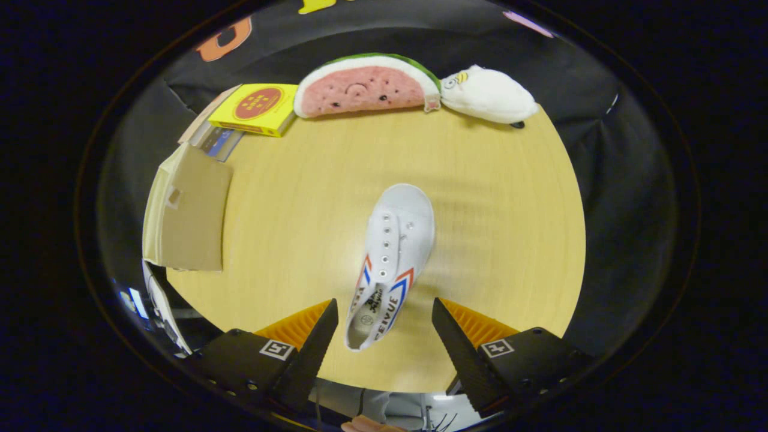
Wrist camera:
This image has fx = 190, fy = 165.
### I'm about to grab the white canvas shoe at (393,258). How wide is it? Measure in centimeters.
6.3 centimeters

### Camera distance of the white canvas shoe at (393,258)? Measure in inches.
7.9 inches

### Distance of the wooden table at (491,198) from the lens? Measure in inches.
10.2 inches

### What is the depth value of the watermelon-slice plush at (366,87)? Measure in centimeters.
24.9 centimeters

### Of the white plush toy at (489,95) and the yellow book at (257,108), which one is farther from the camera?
The yellow book

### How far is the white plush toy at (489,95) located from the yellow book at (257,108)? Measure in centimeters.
50.1 centimeters

